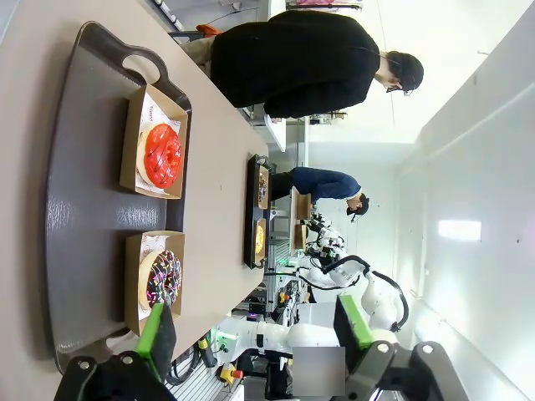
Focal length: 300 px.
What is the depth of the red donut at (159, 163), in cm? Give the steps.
Actual size ~ 9.1 cm
Opposite edges: (156, 186), (162, 123)
Size in pixels = sqrt((162 - 156)**2 + (186 - 123)**2) = 63 px
Distance = focal length * actual size / size in pixels = 300 * 9.1 / 63 = 43.3 cm
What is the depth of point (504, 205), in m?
1.921
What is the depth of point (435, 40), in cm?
321.6
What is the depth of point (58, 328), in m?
0.257
